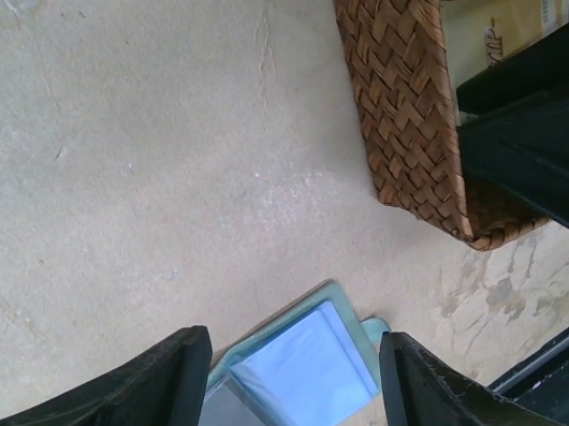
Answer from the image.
What forward distance along the approach axis separates the fingertips from the basket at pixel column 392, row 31?
11.0 cm.

Would you need to slide right to line up with the basket? (Y/N)
Y.

